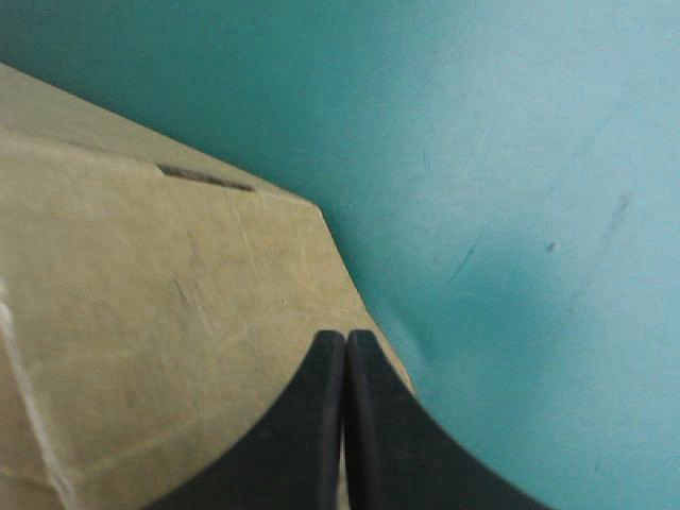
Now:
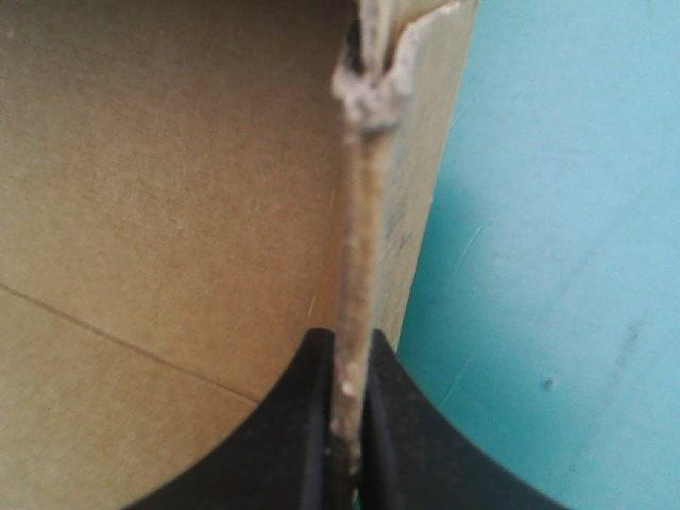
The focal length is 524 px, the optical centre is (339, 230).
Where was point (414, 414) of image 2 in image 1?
on the gripper
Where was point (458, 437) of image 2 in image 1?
on the gripper
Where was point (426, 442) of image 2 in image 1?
on the gripper
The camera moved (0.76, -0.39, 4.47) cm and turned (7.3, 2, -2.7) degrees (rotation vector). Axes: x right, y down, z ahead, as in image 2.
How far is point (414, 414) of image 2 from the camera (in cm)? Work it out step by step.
Match in image 1: it moves with the camera, so can't triangulate
Estimated depth ≈ 8.4 cm
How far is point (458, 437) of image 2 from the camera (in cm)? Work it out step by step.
Match in image 1: it moves with the camera, so can't triangulate
Estimated depth ≈ 7.8 cm
